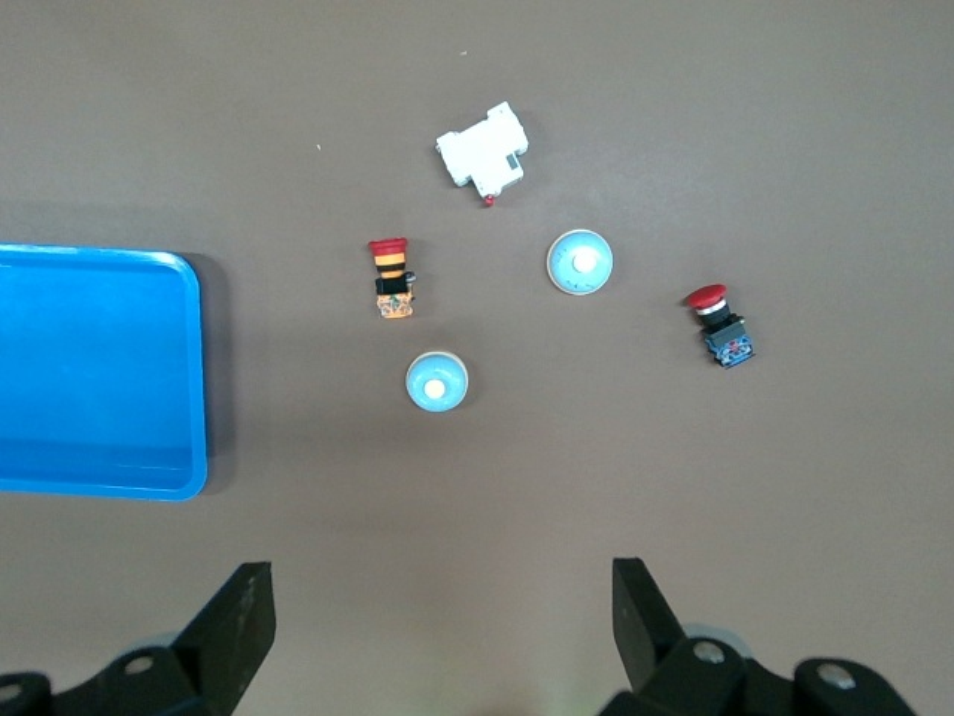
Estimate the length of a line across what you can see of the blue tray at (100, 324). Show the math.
Real size ≈ 26.2 cm
Edges: (103, 249), (103, 495)
Apparent size = 495 - 249 = 246 px
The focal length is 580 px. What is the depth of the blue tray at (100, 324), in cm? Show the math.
Distance from the camera = focal length × real size / apparent size = 580 × 26.2 / 246 = 61.8 cm
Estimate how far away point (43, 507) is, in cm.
65.3
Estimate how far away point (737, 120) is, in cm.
54.9
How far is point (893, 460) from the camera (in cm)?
60.5
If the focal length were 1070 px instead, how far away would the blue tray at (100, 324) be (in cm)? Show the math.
Distance from the camera = focal length × real size / apparent size = 1070 × 26.2 / 246 = 114.0 cm
